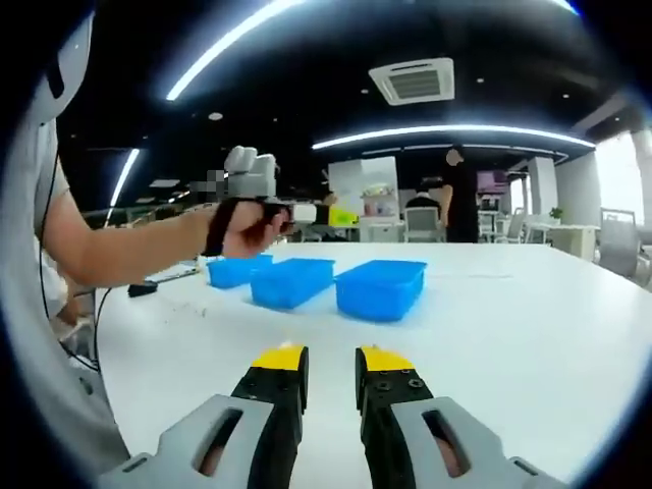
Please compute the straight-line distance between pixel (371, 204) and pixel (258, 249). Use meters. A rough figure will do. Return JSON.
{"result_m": 4.0}
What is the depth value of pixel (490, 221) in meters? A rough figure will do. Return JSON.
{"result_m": 2.6}
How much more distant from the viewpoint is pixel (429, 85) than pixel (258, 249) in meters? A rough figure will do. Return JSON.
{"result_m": 1.5}
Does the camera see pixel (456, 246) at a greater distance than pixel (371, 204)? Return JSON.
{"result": false}
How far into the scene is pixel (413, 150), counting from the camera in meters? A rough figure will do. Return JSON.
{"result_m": 4.4}
